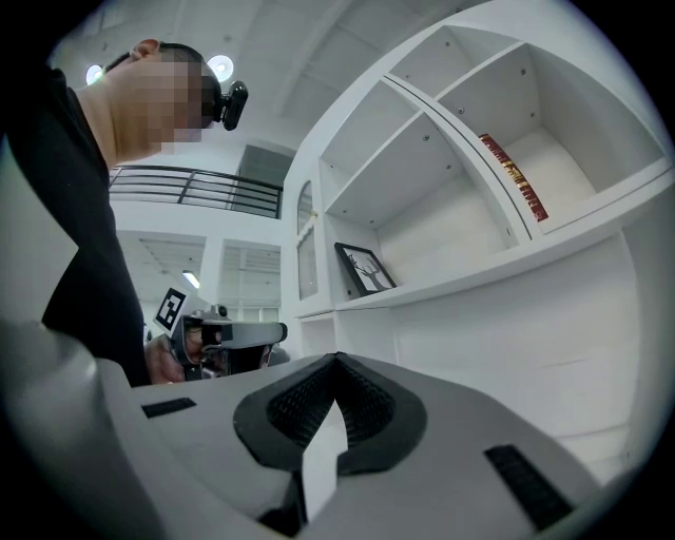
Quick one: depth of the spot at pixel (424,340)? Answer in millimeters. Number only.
446
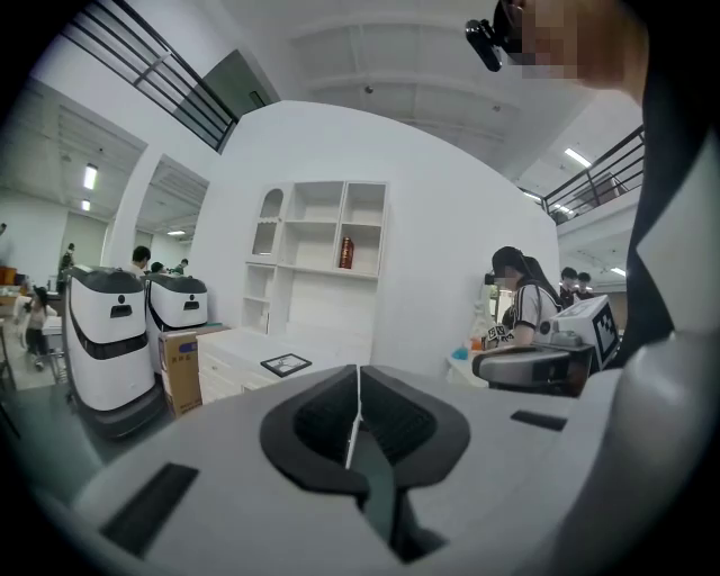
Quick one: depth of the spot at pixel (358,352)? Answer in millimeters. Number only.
1124
